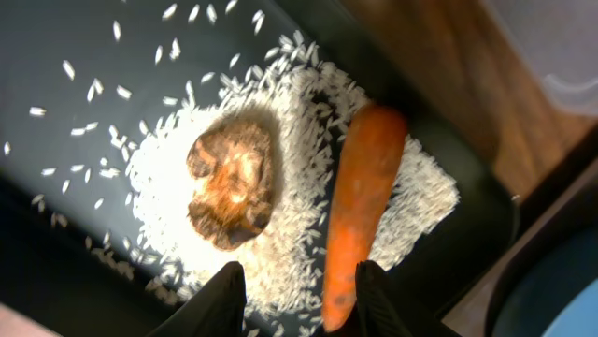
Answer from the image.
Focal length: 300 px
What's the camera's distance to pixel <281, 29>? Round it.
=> Estimated at 15 cm.
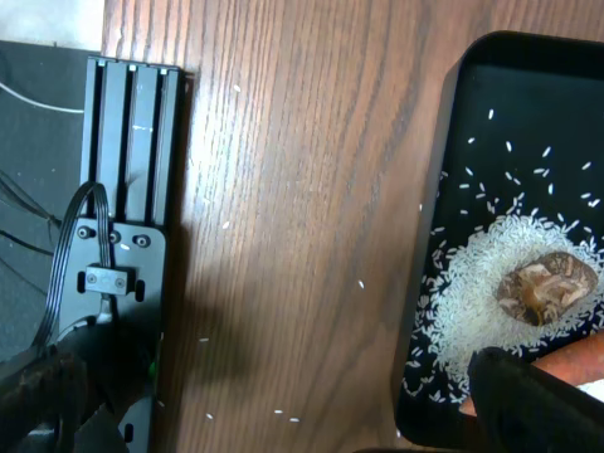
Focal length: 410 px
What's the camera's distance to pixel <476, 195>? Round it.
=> Estimated at 29 cm.
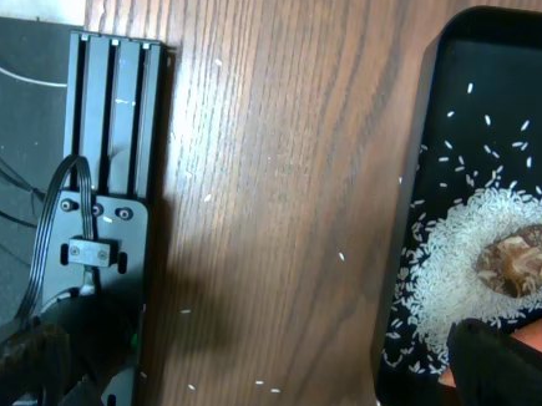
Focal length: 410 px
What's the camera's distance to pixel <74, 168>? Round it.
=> Estimated at 26 cm.
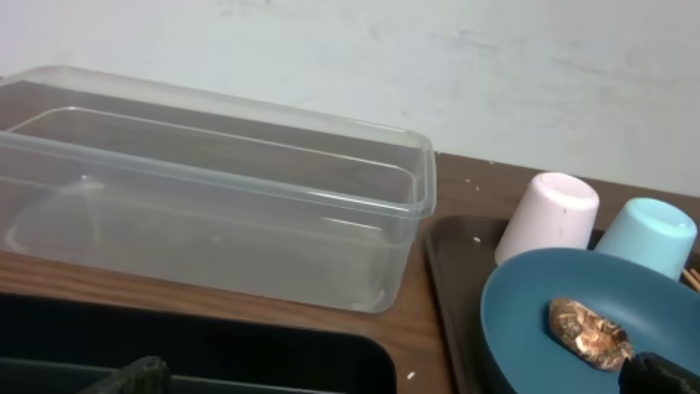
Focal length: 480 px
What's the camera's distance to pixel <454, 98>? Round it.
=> Estimated at 58 cm.
